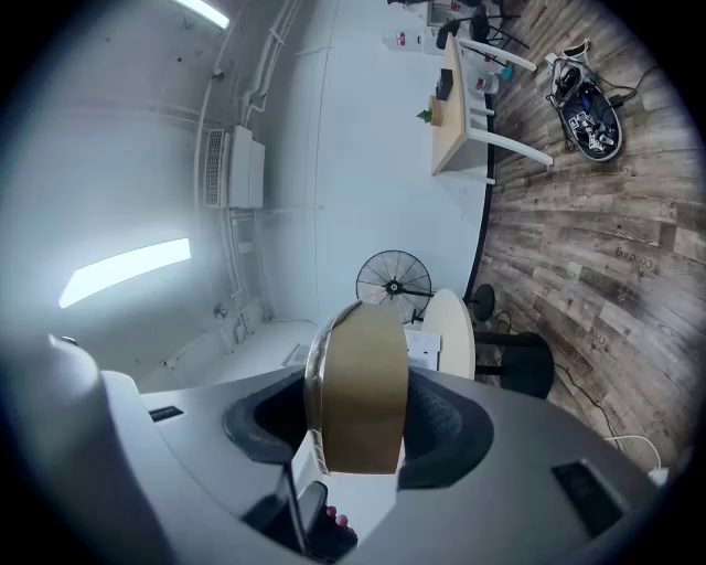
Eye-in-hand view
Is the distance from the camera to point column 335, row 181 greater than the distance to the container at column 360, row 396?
Yes

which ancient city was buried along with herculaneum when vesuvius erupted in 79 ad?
pompeii

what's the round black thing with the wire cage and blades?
that's a fan.

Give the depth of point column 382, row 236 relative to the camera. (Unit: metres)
1.98

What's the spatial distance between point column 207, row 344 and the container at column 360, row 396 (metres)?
2.46

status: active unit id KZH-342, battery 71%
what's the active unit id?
the active unit id is KZH-342.

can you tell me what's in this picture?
it's a sideways fisheye view of a white-walled room with a wood-look floor, tables and a fan, with a gripper up close holding a brownish-gold object.

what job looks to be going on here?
holding or carrying an object with a gripper

